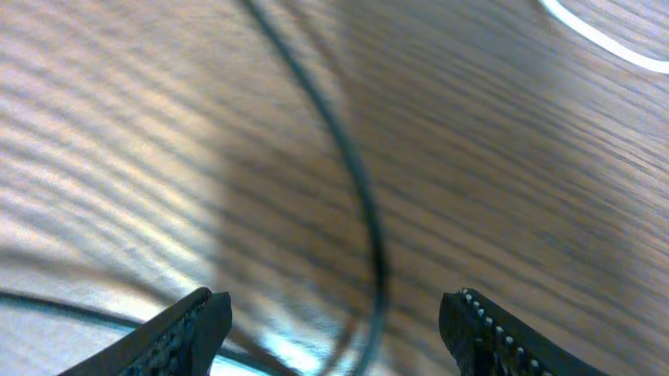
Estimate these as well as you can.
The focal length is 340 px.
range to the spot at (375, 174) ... 0.124 metres
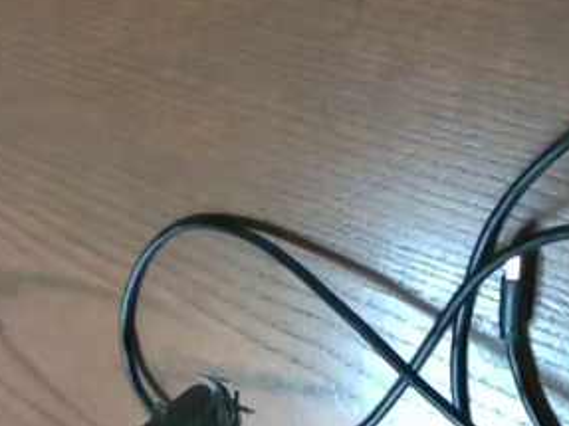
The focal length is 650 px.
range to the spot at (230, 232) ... 0.265 metres
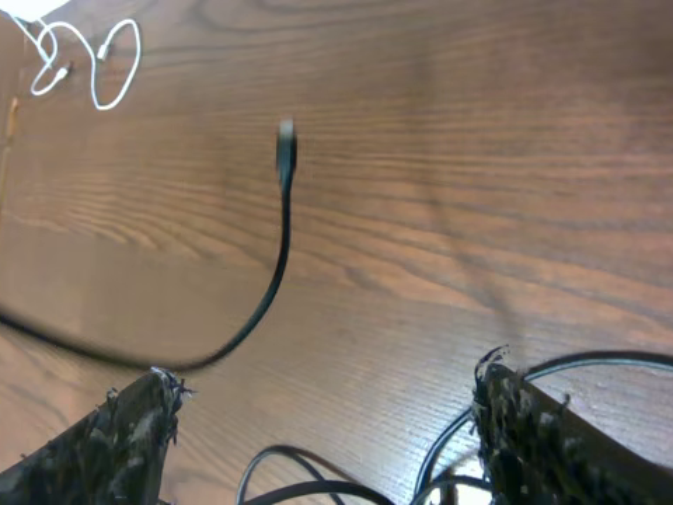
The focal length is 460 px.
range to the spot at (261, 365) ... 0.361 metres
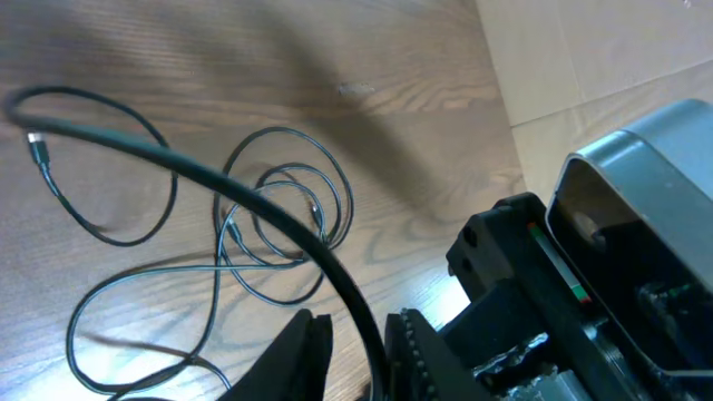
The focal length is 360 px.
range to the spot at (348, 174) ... 0.534 metres
